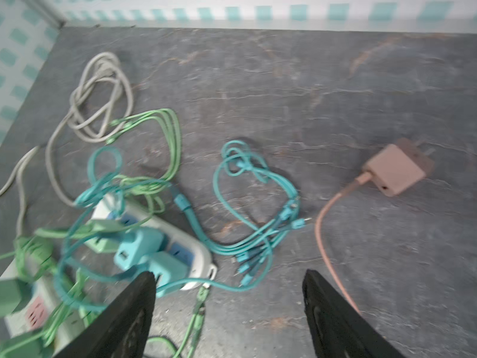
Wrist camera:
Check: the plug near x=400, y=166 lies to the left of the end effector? Nope
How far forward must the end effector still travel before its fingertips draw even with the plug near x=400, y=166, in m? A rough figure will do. 0.12 m
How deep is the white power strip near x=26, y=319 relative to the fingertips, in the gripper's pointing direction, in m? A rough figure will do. 0.11 m
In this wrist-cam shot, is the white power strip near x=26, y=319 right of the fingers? Nope
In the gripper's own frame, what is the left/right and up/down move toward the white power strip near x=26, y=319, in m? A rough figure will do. Left: 0.29 m and down: 0.22 m
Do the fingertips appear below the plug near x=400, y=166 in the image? Yep
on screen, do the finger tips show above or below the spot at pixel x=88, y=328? Above
